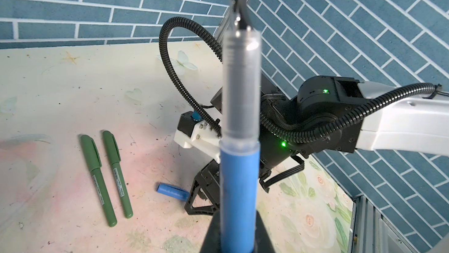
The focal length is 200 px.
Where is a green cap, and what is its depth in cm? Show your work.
Pixel: (88, 145)
Endpoints: (84, 134), (95, 168)
Apparent size = sqrt((95 - 84)^2 + (168 - 134)^2) = 36 px
Physical size: about 5.7 cm
Depth = focal length * physical size / apparent size = 200 * 5.7 / 36 = 31.7 cm
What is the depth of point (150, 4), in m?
0.50
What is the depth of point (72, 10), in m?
0.39
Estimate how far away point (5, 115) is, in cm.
29.8
